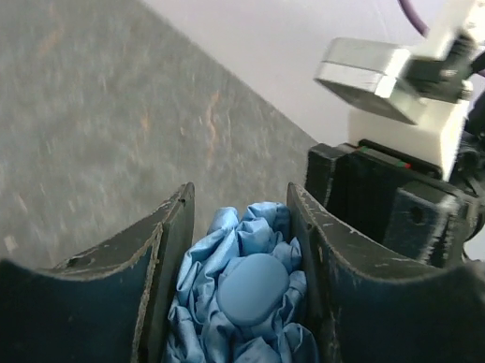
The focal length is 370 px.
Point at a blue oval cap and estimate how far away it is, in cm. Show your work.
Position in the image: (254, 288)
Opposite edges: (226, 315), (281, 263)
Size in pixels = √((281 - 226)² + (315 - 263)²) = 76 px
Physical size ≈ 1.9 cm
Distance = focal length · physical size / size in pixels = 370 · 1.9 / 76 = 9.2 cm
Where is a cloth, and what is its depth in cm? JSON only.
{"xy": [206, 341], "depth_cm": 8.4}
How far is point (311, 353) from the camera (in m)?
0.085
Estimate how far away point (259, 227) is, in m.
0.107
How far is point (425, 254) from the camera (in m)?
0.160
